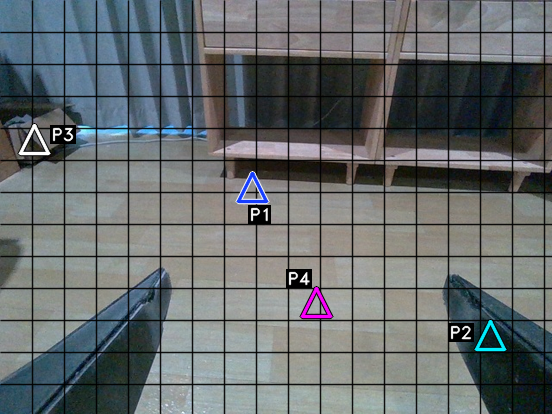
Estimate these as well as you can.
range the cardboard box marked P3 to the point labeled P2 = 162.7 centimeters.
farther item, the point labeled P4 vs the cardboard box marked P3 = The cardboard box marked P3.
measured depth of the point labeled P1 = 125.8 centimeters.
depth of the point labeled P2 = 8.2 centimeters.
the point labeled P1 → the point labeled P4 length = 58.9 centimeters.
